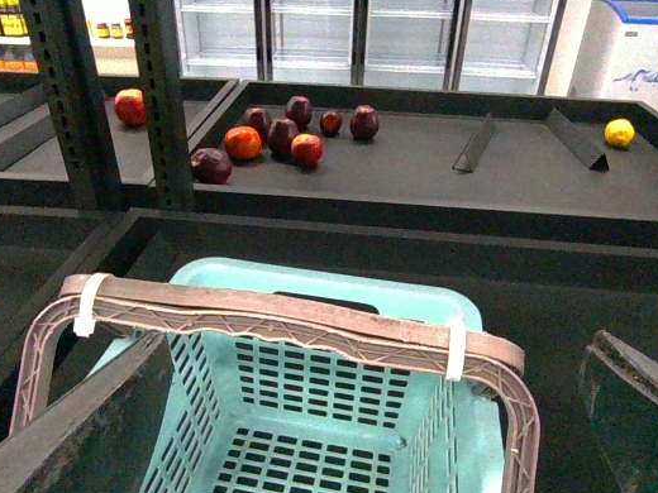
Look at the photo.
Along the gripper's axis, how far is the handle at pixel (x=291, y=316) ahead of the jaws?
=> The approach-axis offset between the TCP and the handle at pixel (x=291, y=316) is 0.138 metres.
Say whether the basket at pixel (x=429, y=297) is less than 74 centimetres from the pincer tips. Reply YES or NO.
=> YES
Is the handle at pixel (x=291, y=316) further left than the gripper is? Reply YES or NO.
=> YES
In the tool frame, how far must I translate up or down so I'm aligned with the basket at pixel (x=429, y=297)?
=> The TCP, moving up or down in the end effector's frame to center on the basket at pixel (x=429, y=297), needs to go 0.222 metres down.
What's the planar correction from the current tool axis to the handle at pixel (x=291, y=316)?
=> The sideways and vertical offset from the gripper's axis to the handle at pixel (x=291, y=316) is 0.028 metres left and 0.103 metres down.
